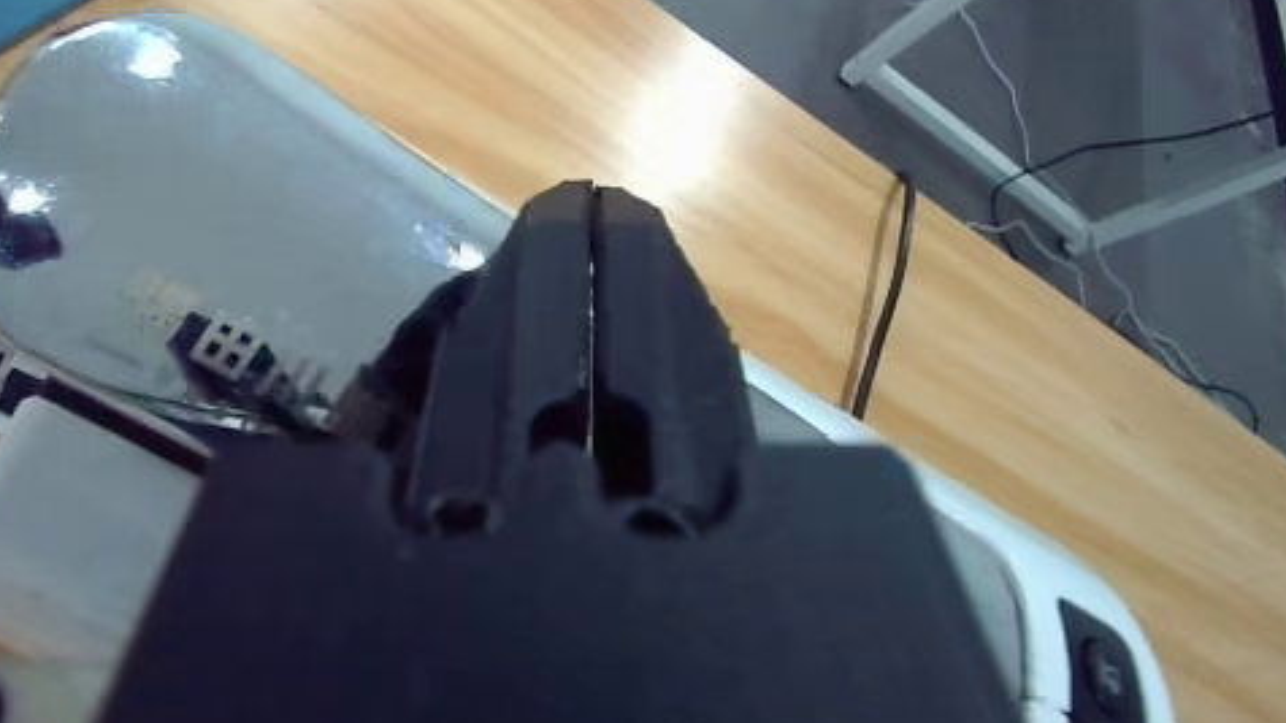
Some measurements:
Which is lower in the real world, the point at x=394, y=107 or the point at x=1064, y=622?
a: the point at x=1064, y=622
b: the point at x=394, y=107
b
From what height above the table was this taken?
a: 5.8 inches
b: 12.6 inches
b
